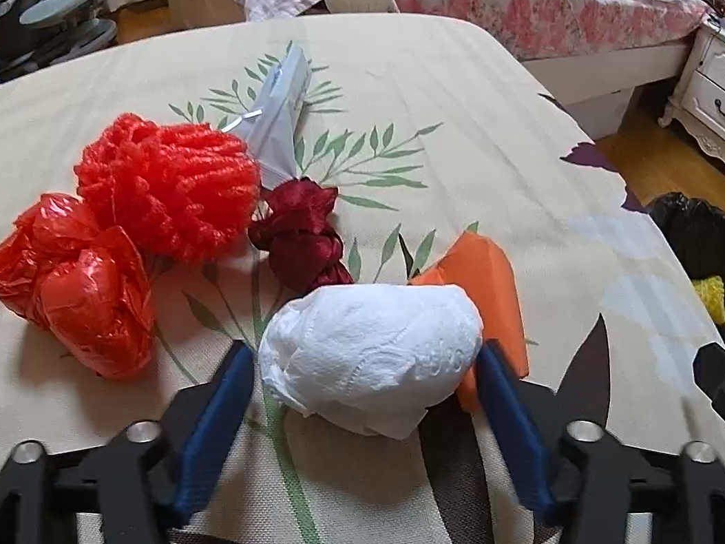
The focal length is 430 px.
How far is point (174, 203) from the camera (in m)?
0.122
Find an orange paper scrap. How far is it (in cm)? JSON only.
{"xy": [474, 265], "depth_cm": 14.1}
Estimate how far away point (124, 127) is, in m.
0.131
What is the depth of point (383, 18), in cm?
34.1
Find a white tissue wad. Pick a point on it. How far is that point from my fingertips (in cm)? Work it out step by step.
Where the fingertips would meet: pixel (365, 353), depth ≈ 13.1 cm
White tissue wad: pixel (363, 358), depth ≈ 9.3 cm
Forward = object depth − fingertip depth = 9.3 − 13.1 = -3.8 cm
Right of the fingertips ≈ 0.0 cm
Down from the fingertips ≈ -0.9 cm
Total distance = √(forward² + right² + down²) = √((-3.8)² + 0.0² + (-0.9)²) = 3.9 cm
